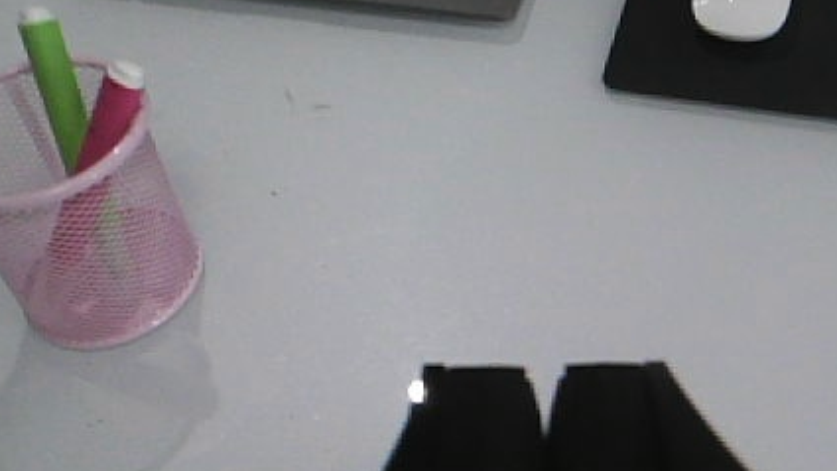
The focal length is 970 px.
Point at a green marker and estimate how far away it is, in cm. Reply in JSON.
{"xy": [38, 26], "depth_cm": 40.7}
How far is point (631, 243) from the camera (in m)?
0.47
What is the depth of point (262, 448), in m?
0.40
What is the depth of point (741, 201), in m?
0.49
